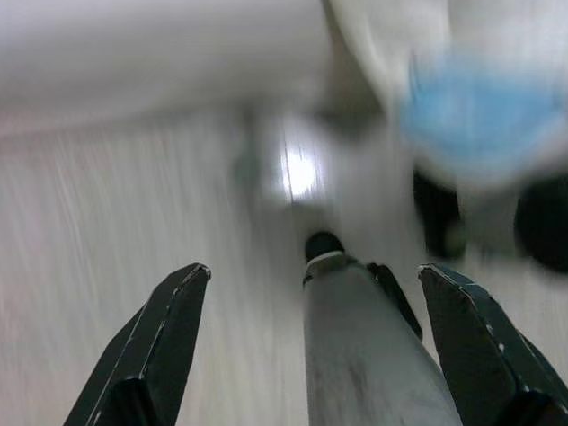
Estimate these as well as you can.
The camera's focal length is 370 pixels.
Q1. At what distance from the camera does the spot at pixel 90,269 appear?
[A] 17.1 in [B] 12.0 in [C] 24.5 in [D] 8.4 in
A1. [C]

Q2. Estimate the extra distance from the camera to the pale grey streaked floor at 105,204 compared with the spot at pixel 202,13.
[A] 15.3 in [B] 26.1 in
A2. [A]

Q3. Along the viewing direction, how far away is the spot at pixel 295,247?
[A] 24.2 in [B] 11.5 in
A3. [A]

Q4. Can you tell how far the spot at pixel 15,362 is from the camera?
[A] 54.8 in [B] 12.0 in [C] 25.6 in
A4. [C]

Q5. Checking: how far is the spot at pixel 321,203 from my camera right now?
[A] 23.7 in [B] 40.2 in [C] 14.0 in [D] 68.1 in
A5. [A]

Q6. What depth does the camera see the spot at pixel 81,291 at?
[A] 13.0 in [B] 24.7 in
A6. [B]

